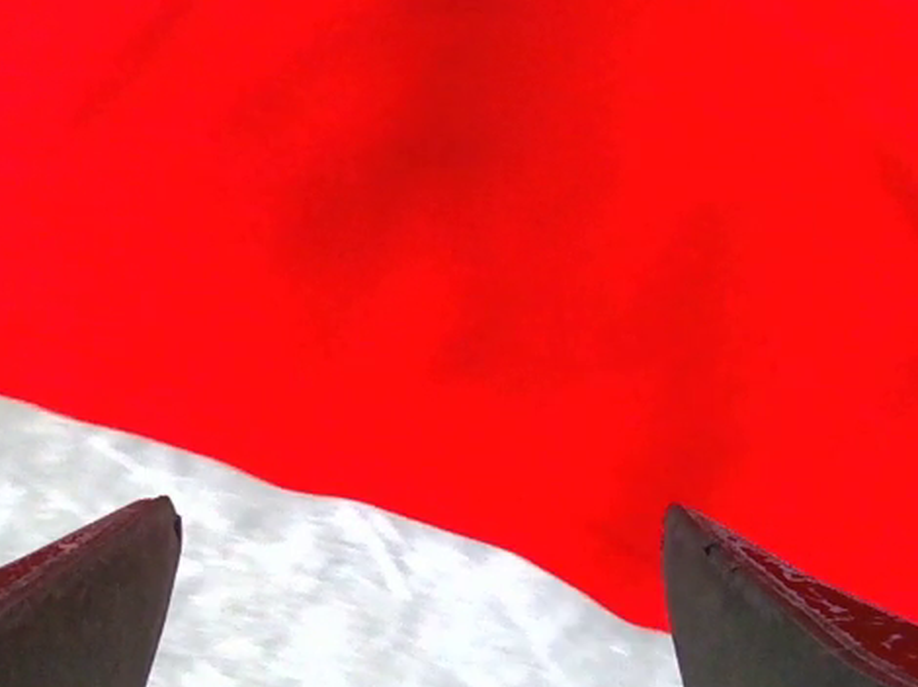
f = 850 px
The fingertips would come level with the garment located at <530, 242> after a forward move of 9.8 cm.
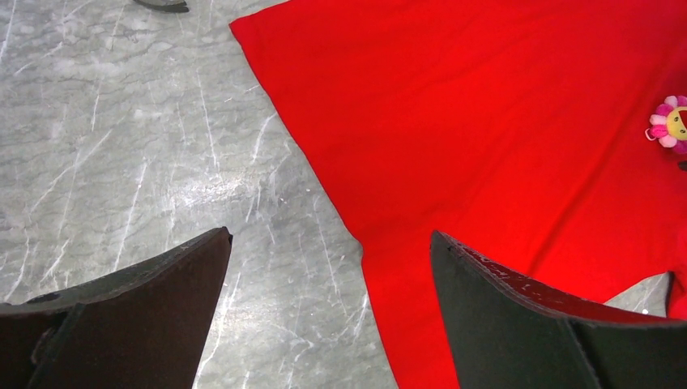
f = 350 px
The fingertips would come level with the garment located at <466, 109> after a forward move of 22.5 cm.
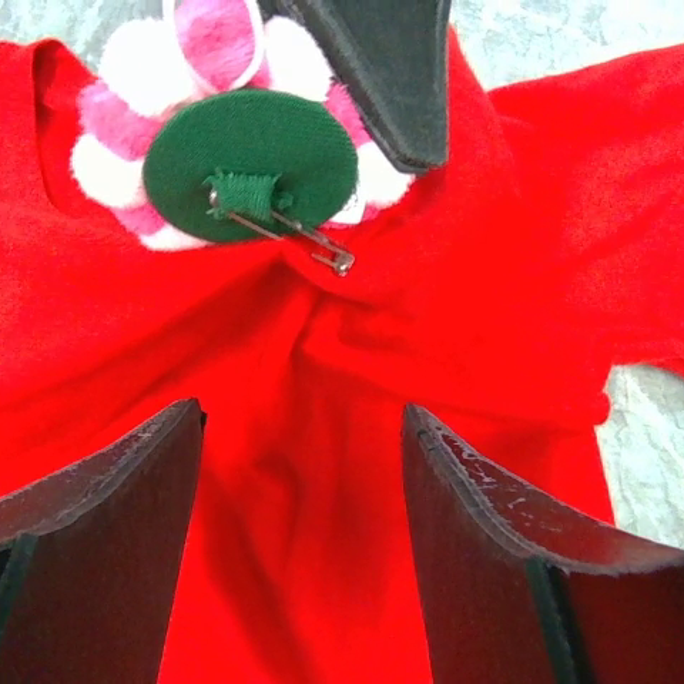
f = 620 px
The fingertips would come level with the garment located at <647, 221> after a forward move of 11.5 cm.
